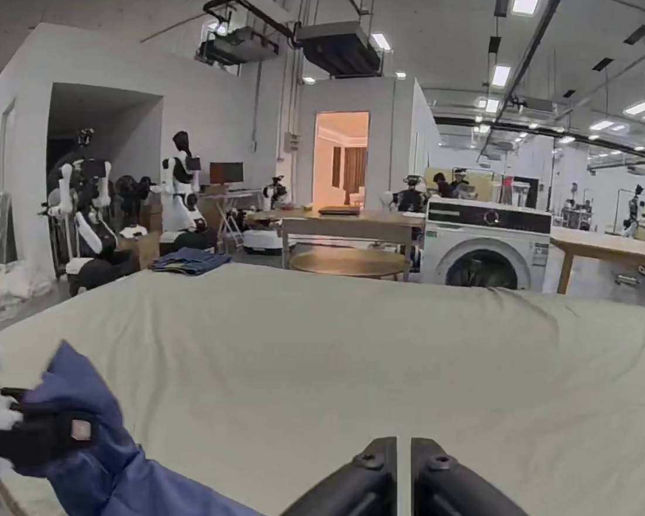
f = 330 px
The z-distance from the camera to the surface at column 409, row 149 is 239.0 inches.
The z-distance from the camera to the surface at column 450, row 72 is 287.0 inches.
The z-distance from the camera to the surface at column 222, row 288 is 41.7 inches.
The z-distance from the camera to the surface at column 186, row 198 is 153.5 inches.
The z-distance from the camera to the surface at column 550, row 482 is 10.6 inches.
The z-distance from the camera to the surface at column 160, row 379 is 21.5 inches.
